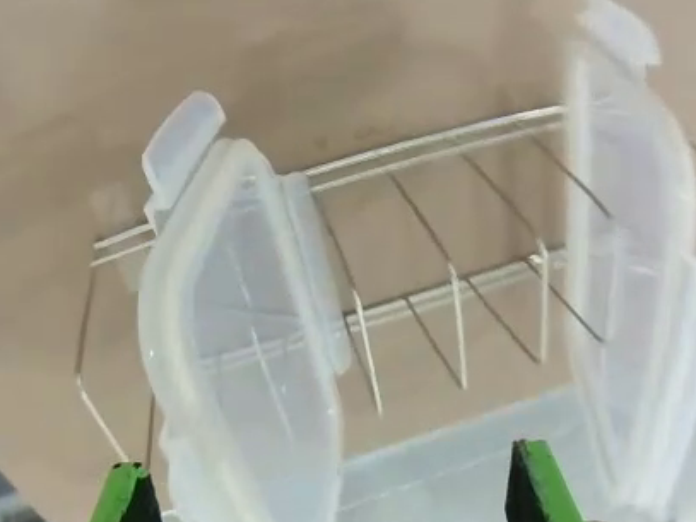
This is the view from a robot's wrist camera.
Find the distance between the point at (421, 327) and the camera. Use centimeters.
36.8 centimeters
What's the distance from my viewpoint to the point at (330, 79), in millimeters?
291 millimeters
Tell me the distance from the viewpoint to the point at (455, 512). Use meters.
1.481 meters
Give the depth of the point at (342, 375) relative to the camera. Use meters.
0.375 meters
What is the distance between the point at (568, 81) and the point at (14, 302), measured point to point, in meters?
0.319 meters
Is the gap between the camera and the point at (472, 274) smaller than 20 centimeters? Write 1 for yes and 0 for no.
0
